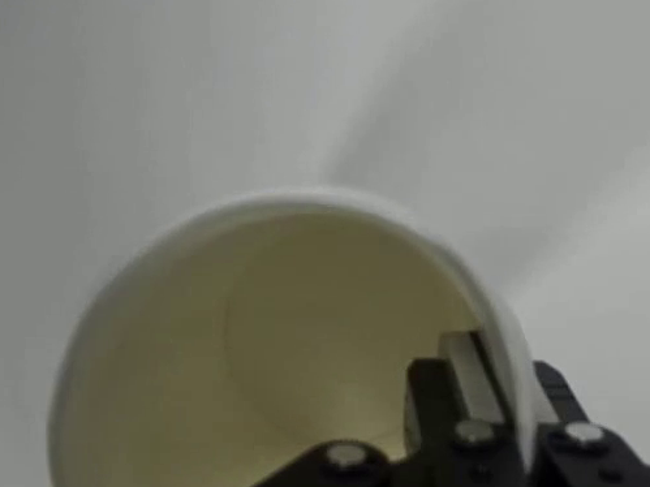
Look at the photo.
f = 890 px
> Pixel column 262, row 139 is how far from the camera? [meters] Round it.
0.24 m
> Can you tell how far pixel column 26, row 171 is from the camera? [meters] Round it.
0.26 m
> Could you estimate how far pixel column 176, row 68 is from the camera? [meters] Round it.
0.24 m
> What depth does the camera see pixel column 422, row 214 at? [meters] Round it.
0.23 m
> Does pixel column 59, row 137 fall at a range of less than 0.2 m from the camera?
nope
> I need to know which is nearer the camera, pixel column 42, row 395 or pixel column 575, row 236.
pixel column 575, row 236
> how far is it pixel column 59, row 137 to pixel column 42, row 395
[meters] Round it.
0.08 m
